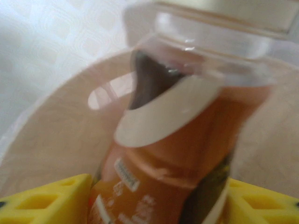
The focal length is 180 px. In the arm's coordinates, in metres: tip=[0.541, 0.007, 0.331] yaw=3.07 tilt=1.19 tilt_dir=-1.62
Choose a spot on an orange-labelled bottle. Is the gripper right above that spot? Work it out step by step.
Orange-labelled bottle: pixel (173, 154)
Where the gripper would land: (150, 184)
Gap right in the picture ≈ 0.010 m
Gap up in the picture ≈ -0.006 m (as if seen from straight overhead; perspective puts the point's pixel above the landing spot)
Picture right, in the arm's axes = (cos(yaw), sin(yaw)) = (cos(3.07), sin(3.07)) = (-0.997, 0.072)
Picture up, in the arm's axes = (-sin(yaw), cos(yaw)) = (-0.072, -0.997)
Move = gap right · picture right + gap up · picture up = 0.010 · (-0.997, 0.072) + (-0.006) · (-0.072, -0.997) = (-0.010, 0.007) m
Goal = tip + move = (0.541, 0.007) + (-0.010, 0.007) = (0.531, 0.014) m
Distance to move = √((-0.010)² + 0.007²) = 0.012 m
Lined up (within 0.02 m)? 0.012 < 0.02, so yes
